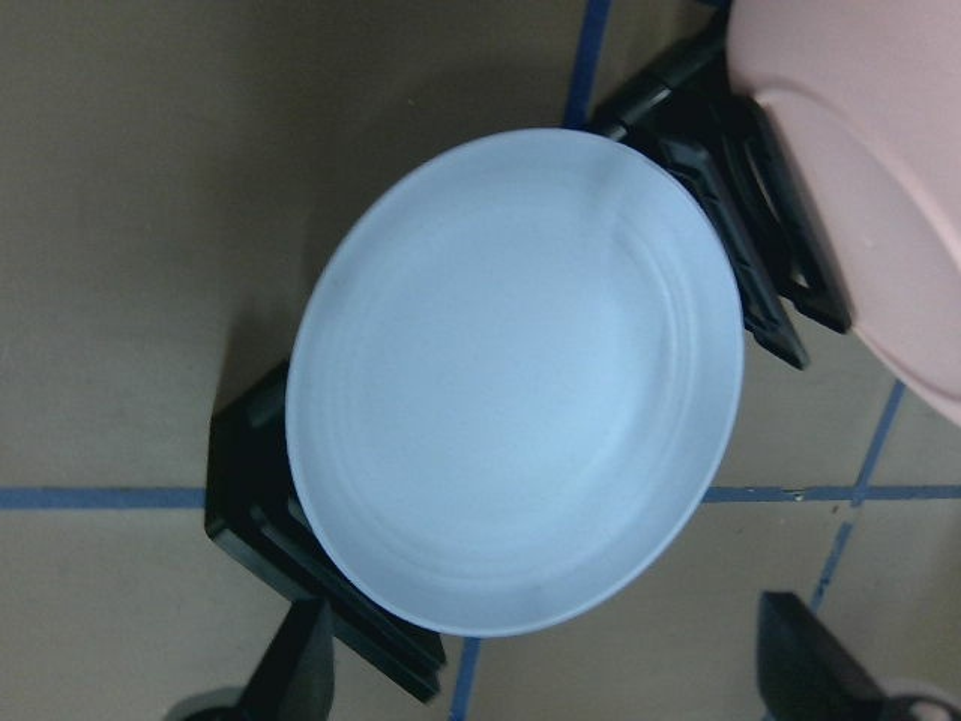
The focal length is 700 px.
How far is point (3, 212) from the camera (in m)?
0.239
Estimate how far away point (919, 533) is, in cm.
47.2
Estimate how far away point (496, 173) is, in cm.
24.7
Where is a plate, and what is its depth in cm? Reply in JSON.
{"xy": [518, 359], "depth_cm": 29.8}
